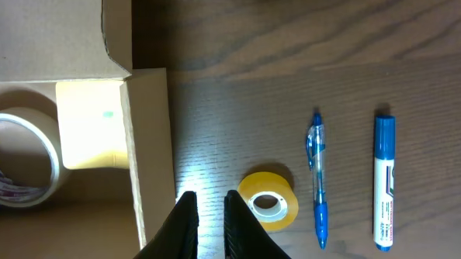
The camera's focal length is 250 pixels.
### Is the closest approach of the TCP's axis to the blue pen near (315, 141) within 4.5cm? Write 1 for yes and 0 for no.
0

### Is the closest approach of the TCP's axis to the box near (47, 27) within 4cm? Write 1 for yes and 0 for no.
0

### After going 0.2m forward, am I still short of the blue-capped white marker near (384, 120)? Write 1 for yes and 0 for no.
0

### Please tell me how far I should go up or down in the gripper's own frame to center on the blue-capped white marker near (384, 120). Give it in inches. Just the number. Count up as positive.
-0.8

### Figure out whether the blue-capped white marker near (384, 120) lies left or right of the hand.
right

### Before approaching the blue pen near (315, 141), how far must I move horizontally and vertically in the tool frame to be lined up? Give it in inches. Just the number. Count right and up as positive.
[3.7, -1.7]

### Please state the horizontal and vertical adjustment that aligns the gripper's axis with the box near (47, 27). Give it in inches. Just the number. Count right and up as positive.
[-3.2, 2.4]

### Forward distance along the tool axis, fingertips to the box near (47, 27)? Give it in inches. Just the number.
2.3

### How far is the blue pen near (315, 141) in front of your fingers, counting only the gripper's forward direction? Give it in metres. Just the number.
0.127

